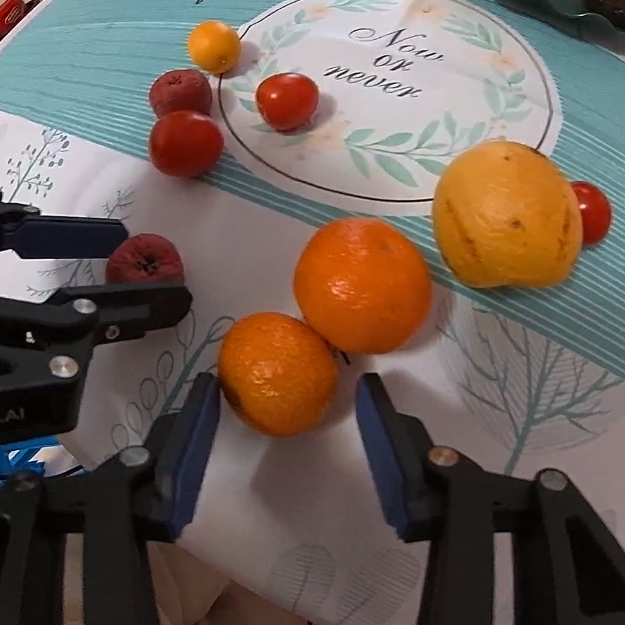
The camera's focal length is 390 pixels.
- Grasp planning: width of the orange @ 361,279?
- Roughly 4.3 centimetres
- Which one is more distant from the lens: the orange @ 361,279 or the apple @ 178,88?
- The apple
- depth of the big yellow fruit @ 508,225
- Roughly 9.7 centimetres
